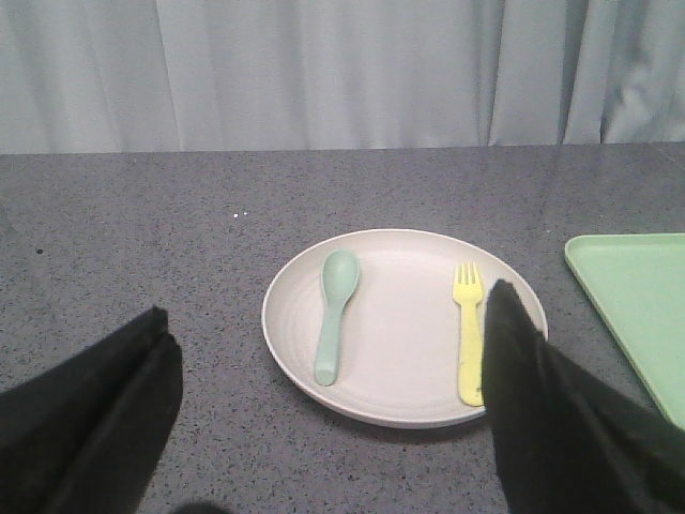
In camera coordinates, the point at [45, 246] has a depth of 555 mm.
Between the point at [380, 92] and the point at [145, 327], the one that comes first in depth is the point at [145, 327].
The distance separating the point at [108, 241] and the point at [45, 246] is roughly 63 mm.
